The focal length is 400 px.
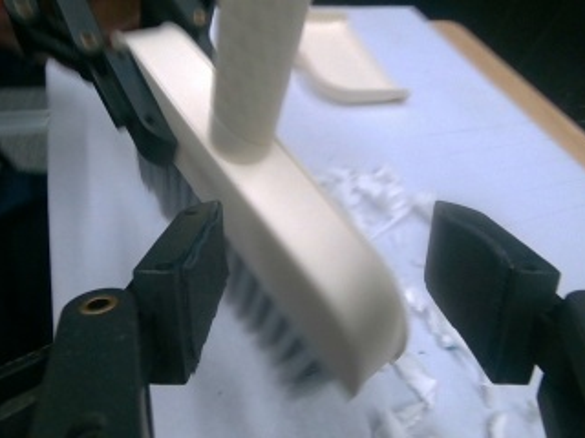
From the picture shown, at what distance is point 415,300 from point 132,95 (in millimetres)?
217

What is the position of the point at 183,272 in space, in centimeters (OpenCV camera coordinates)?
(-1.9, 1.0, 7.1)

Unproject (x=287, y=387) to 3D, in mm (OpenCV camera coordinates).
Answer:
(-2, 95, 222)

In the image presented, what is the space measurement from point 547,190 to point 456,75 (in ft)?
0.624

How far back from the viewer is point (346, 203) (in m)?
0.315

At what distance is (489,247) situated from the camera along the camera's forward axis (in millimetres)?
79

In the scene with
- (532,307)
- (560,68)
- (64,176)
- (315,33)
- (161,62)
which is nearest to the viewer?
(532,307)

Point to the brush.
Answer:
(293, 227)

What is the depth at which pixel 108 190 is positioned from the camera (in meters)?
0.287

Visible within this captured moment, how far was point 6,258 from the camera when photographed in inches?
11.47

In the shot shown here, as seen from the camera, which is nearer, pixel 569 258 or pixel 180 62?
pixel 180 62

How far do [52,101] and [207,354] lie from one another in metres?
0.258

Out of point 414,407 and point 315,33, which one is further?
point 315,33

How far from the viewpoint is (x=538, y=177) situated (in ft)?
1.267

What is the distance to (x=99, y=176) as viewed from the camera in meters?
0.293

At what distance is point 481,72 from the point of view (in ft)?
1.709

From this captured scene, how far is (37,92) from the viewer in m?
1.262

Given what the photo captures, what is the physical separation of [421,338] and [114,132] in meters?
0.280
